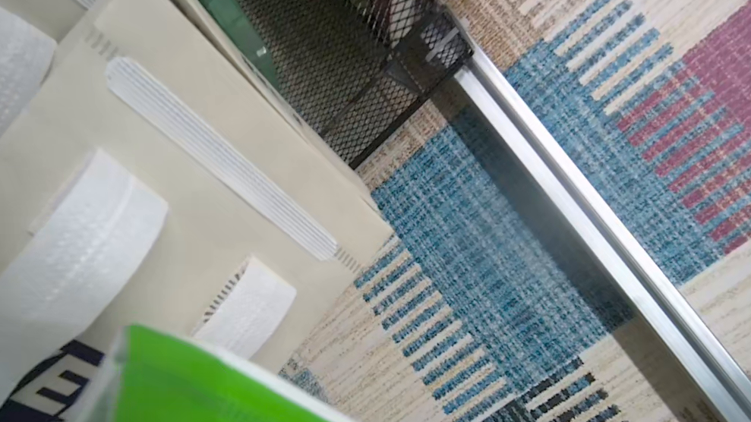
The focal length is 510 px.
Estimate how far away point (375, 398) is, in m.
0.486
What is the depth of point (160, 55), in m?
0.139
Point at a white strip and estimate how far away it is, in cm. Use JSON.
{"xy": [137, 86], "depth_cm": 13.9}
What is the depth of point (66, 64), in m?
0.129
